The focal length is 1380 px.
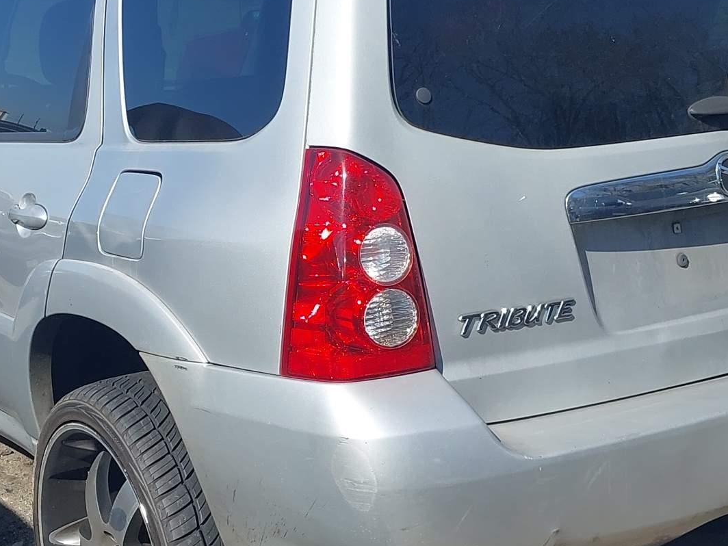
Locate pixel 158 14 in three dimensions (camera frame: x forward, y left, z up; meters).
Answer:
(3.30, 0.50, 0.62)

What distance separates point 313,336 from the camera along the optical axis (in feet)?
8.75

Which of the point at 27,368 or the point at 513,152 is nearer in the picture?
the point at 513,152

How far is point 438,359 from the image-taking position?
8.88 ft

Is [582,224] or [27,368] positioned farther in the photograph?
[27,368]

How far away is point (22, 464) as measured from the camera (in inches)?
205

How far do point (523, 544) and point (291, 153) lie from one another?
0.89 m

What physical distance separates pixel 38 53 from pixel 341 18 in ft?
4.41

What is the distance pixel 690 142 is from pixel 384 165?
722mm

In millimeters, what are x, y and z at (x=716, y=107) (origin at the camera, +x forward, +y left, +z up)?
(3026, -757, 358)

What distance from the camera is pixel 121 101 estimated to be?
3.30 m

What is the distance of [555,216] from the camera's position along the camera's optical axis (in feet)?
9.23

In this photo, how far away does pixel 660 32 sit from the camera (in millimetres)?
3021

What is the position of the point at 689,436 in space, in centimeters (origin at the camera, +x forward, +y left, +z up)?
(285, -66, -33)

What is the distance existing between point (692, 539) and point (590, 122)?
1150mm

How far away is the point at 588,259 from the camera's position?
113 inches

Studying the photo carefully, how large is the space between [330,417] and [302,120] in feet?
1.92

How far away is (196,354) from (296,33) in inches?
27.3

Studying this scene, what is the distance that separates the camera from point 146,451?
3068 millimetres

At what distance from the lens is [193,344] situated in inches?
113

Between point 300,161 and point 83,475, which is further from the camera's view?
point 83,475
